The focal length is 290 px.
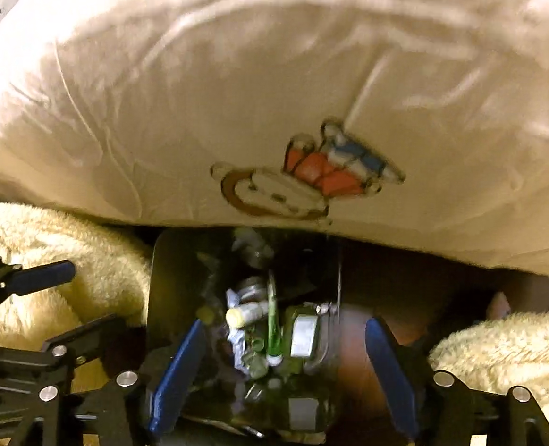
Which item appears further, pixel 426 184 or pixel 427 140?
pixel 426 184

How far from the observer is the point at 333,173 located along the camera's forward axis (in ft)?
0.46

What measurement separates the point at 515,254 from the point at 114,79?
0.826 ft

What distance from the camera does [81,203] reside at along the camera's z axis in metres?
0.24

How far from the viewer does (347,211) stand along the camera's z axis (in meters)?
0.17

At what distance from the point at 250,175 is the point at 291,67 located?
8.2cm

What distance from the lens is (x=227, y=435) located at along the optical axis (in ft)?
0.73

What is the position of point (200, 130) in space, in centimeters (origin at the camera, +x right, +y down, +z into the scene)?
(-3.4, -4.3, 12.8)

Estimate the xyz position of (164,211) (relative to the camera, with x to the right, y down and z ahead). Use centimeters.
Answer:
(-9.2, -1.1, 23.2)

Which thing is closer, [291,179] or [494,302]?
[291,179]

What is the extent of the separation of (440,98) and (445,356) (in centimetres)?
25.3

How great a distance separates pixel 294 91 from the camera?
3.76 inches

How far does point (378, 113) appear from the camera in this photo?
0.09 m

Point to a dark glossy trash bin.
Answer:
[174, 279]

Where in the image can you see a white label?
(303, 335)

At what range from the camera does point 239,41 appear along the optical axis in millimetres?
80

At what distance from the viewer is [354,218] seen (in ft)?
0.59

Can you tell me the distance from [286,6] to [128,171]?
14.7 cm

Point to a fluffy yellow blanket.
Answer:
(542, 364)

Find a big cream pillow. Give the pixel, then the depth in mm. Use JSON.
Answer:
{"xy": [330, 80], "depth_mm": 87}
